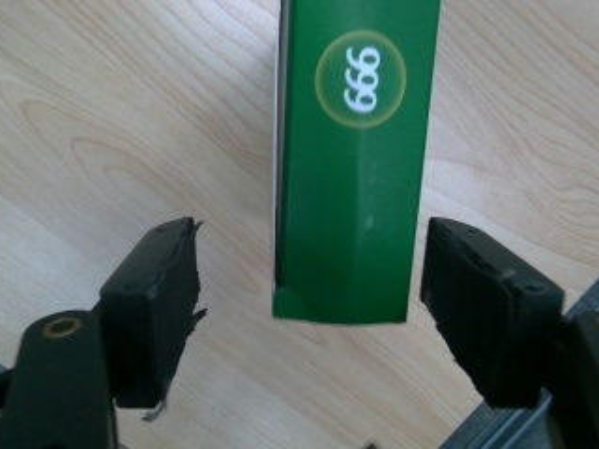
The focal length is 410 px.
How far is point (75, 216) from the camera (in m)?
0.213
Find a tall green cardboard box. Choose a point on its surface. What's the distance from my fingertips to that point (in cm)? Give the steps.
Where the fingertips would meet: pixel (310, 247), depth ≈ 11.2 cm
Tall green cardboard box: pixel (356, 43), depth ≈ 7.0 cm
Ahead = object depth - fingertip depth = 7.0 - 11.2 = -4.2 cm
Right of the fingertips ≈ 0.5 cm
Down from the fingertips ≈ -3.8 cm
Total distance = √(ahead² + right² + down²) = √((-4.2)² + 0.5² + (-3.8)²) = 5.7 cm
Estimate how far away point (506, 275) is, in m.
0.072
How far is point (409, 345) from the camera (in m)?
0.236
